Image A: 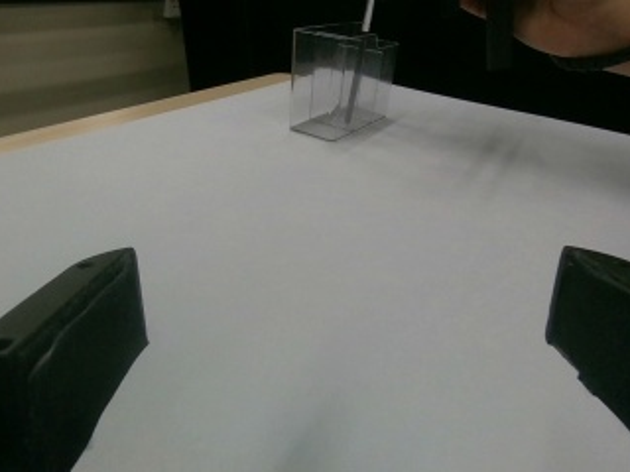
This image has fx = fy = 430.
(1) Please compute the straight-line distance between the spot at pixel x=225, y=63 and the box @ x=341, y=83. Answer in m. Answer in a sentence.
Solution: The direct distance between the spot at pixel x=225, y=63 and the box @ x=341, y=83 works out to 0.982 m.
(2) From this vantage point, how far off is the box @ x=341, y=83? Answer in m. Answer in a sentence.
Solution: The distance between the camera and the box @ x=341, y=83 comes out to 0.418 m.
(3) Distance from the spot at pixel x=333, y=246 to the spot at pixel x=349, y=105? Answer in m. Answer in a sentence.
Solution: The distance of the spot at pixel x=349, y=105 from the spot at pixel x=333, y=246 is about 0.211 m.
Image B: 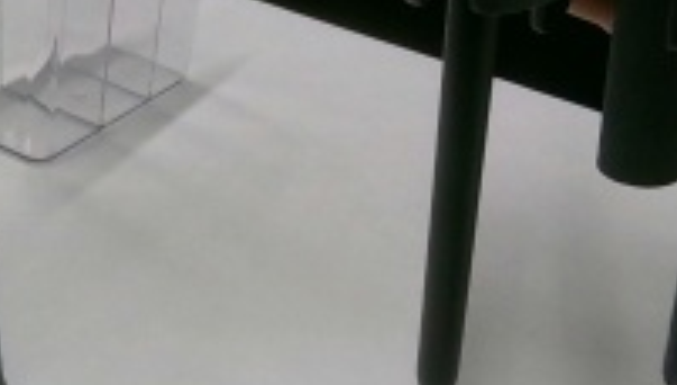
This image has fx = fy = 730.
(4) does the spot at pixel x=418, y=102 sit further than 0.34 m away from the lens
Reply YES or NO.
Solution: YES.
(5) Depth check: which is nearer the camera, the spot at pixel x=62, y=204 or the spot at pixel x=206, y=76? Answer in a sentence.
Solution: Weighing the spot at pixel x=62, y=204 against the spot at pixel x=206, y=76 for camera distance, the nearer is the spot at pixel x=62, y=204.
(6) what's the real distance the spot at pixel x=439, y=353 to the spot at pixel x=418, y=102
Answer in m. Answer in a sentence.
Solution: In the real scene, the spot at pixel x=439, y=353 and the spot at pixel x=418, y=102 are separated by 0.325 m, point to point.
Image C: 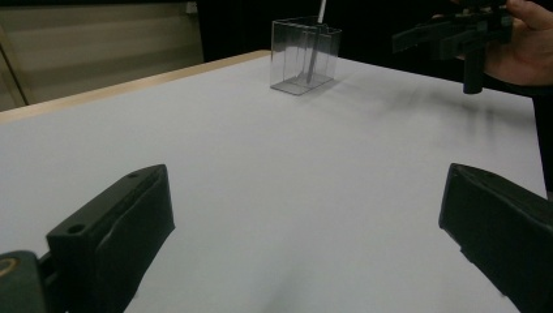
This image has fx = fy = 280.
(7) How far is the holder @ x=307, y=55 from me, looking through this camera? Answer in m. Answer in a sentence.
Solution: Measured from the camera, the holder @ x=307, y=55 is 0.419 m away.
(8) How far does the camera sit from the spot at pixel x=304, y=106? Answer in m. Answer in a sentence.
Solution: The spot at pixel x=304, y=106 sits 0.411 m from the camera.
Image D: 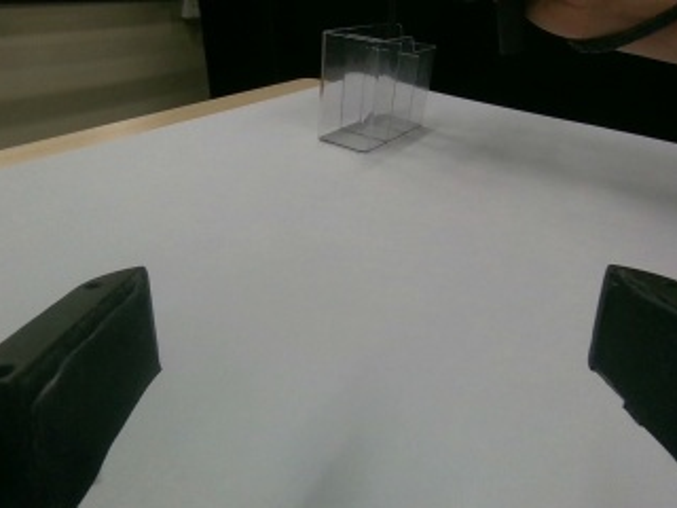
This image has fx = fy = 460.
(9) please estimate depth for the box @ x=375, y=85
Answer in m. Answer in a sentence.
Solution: From where the picture was taken, the box @ x=375, y=85 is about 0.414 m away.
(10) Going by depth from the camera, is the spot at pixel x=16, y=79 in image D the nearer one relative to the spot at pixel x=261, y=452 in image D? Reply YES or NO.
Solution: NO.
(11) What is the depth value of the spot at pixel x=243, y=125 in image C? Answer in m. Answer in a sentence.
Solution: The range from the camera to the spot at pixel x=243, y=125 in image C is 0.351 m.
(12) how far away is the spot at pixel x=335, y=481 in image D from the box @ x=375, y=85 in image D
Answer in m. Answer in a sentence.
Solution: Between the box @ x=375, y=85 in image D and the spot at pixel x=335, y=481 in image D, the distance is 0.342 m.
